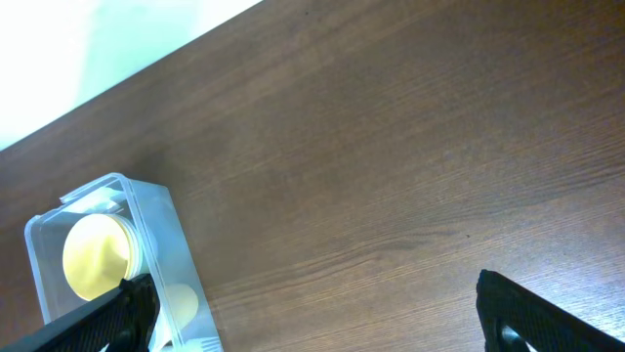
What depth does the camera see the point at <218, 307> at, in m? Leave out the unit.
0.459
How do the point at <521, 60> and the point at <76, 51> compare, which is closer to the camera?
point at <521, 60>
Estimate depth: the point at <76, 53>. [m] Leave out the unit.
0.469
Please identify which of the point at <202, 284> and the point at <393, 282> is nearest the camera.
point at <393, 282>
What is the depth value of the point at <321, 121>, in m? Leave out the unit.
0.445
